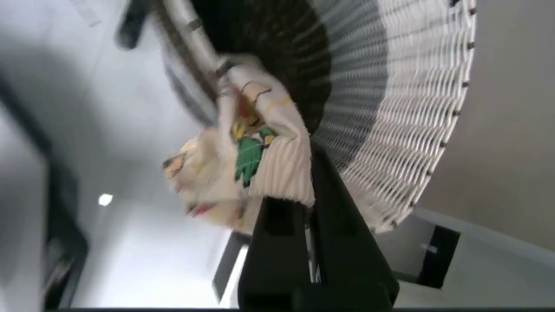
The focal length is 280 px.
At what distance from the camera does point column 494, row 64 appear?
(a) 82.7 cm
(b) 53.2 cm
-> (a) 82.7 cm
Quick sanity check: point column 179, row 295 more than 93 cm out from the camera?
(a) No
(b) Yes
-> (a) No
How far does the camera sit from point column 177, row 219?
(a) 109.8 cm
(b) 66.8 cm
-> (b) 66.8 cm
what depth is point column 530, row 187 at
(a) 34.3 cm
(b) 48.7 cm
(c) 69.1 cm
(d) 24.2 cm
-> (c) 69.1 cm
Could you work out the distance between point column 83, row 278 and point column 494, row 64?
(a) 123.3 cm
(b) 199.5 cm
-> (a) 123.3 cm
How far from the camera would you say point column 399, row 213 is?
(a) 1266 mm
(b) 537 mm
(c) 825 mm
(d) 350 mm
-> (d) 350 mm
